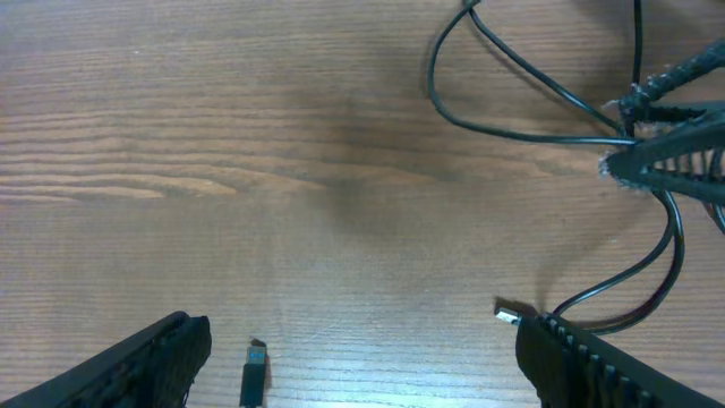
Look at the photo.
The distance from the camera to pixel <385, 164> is 29.7 cm.
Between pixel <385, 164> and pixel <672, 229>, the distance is 22.2 cm.
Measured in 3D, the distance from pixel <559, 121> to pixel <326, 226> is 20.5 cm.
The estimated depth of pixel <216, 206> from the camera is 29.9 cm.
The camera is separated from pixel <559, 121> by 29.6 cm.
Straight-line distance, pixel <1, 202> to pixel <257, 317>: 24.5 cm.
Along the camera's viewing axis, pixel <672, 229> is 27.5 cm out.
